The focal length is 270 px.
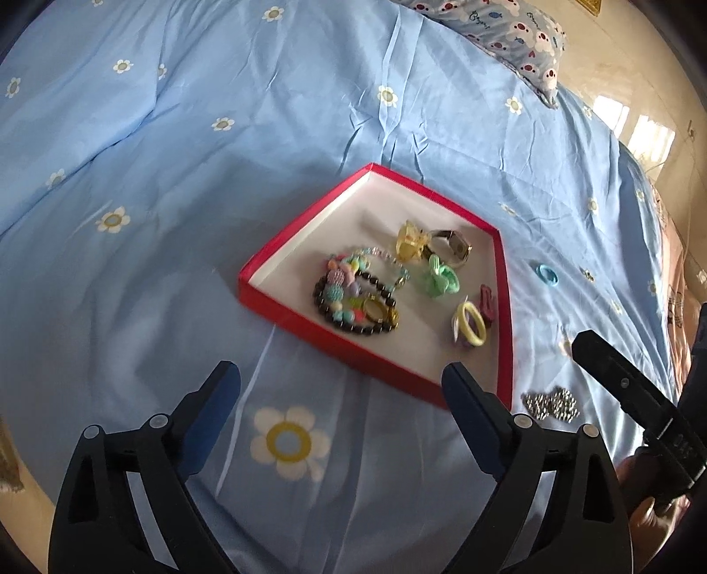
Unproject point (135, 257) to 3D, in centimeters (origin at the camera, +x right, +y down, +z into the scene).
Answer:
(-20.3, -3.3, 21.4)

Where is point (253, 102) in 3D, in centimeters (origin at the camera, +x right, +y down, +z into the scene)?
(-17.5, -38.0, 43.4)

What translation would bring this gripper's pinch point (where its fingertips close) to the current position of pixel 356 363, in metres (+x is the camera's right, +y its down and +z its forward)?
(0.011, 0.013, 0.042)

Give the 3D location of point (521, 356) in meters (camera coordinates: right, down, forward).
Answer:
(0.174, 0.064, 0.215)

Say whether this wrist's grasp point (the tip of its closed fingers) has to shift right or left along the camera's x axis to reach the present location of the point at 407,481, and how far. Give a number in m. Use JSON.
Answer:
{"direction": "right", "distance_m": 0.040}

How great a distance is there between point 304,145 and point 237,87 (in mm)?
224

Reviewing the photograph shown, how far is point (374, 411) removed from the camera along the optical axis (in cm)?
16.0

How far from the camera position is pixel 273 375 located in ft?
0.532

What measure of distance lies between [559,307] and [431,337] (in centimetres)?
24.5

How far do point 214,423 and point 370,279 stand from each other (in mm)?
171

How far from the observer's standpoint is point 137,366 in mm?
149

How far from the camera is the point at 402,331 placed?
20.8 centimetres

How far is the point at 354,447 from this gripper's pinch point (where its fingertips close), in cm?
5.9

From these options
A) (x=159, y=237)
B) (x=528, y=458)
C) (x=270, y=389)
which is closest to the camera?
(x=528, y=458)

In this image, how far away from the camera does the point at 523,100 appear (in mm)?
418

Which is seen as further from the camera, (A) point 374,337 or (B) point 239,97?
(B) point 239,97

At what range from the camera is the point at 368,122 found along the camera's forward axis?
1.479 feet

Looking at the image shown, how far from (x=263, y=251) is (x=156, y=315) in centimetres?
10.1

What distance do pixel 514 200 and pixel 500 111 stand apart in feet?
0.721

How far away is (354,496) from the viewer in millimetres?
121

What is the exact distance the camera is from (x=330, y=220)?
280 mm

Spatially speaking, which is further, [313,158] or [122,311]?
[313,158]

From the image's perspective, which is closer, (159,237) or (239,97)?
(159,237)

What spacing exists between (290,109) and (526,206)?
1.696 feet

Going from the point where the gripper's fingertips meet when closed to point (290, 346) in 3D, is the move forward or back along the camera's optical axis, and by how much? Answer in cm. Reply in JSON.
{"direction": "forward", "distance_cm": 4.8}

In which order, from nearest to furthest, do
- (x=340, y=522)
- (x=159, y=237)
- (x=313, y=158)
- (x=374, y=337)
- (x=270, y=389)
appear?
(x=340, y=522) → (x=270, y=389) → (x=374, y=337) → (x=159, y=237) → (x=313, y=158)

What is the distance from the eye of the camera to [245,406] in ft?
0.471
